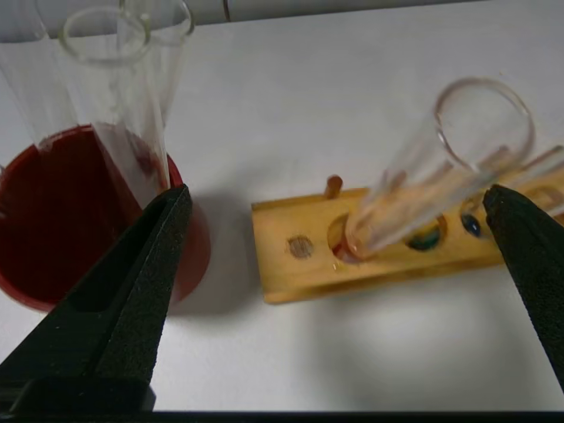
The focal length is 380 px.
Query: what depth is point (244, 205) at
Report lengths in m.
Result: 0.256 m.
Query: How far apart, point to point, are point (368, 32) and point (244, 205) (m)?
Result: 0.174 m.
Query: Work out how far point (212, 370) is from the camera's viewpoint. Report lengths in m.
Result: 0.227 m.
Query: how far away is point (194, 377) from the camera in this shot
Report lengths in m.
Result: 0.226 m.
Query: the depth at point (368, 147) (m)?
Result: 0.267 m.
